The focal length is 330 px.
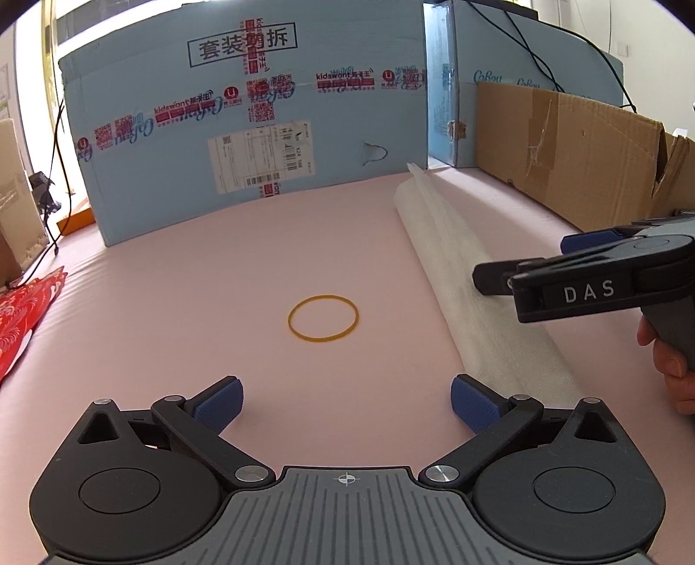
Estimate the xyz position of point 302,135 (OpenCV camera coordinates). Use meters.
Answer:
(-0.057, -0.204, 0.361)

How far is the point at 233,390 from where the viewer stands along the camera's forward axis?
12.5 cm

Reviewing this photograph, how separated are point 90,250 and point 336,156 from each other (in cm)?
36.9

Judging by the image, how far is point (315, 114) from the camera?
350mm

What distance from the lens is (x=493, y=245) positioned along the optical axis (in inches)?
10.29

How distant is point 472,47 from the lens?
1.103 feet

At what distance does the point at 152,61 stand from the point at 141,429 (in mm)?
388

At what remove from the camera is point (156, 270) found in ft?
0.89

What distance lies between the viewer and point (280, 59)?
296 mm

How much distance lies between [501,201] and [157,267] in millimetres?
383

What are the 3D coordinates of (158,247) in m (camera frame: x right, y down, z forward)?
(-0.212, -0.059, 0.313)

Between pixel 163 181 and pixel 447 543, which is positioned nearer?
pixel 447 543

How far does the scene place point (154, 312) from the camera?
220mm

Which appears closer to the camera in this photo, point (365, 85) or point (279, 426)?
point (279, 426)

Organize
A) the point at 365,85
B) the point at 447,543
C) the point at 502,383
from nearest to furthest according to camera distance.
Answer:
the point at 447,543 < the point at 502,383 < the point at 365,85

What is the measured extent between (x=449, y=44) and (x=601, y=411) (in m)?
0.48

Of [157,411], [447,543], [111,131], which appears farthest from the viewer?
[111,131]

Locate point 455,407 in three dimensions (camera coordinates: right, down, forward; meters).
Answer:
(0.048, 0.048, 0.136)

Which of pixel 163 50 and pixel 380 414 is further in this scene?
pixel 163 50

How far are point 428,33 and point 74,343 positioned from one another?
23.05 inches

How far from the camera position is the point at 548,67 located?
1.177ft

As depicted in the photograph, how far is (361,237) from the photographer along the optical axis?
284mm

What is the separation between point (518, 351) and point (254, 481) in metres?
0.14
